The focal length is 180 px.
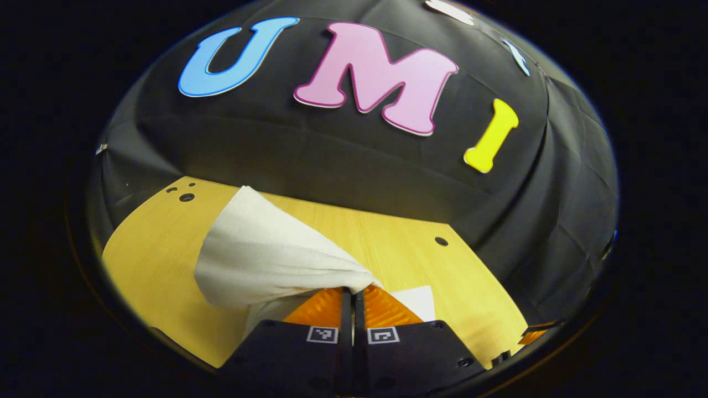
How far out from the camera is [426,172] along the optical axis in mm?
463

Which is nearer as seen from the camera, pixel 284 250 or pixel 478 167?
pixel 284 250

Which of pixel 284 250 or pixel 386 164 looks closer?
pixel 284 250

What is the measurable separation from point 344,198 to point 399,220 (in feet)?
0.659

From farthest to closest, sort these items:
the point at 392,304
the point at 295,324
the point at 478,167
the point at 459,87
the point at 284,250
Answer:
the point at 478,167, the point at 459,87, the point at 284,250, the point at 392,304, the point at 295,324

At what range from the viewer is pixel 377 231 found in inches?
18.99

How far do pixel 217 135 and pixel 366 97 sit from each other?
39.7 cm

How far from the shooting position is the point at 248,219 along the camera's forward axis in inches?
5.14

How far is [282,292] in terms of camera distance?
11.3 centimetres

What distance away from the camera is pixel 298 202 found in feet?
1.621

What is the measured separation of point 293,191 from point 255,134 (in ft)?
0.690

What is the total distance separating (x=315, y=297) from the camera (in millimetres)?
100

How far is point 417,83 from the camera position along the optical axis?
0.286 metres

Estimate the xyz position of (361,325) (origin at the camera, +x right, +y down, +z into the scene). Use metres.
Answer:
(0.004, 0.071, 0.069)

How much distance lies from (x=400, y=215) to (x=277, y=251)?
0.486 m

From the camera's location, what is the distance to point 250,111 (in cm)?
30.9

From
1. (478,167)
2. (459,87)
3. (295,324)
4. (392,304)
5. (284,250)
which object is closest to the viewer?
(295,324)

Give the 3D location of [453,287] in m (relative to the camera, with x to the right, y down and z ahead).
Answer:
(0.246, 0.239, 0.337)

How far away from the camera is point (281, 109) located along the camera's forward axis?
0.323m

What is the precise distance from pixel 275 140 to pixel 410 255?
47.4 centimetres

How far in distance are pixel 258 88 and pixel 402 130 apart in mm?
358

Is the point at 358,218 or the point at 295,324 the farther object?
the point at 358,218

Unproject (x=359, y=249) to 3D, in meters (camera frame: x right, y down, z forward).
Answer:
(0.016, 0.129, 0.410)
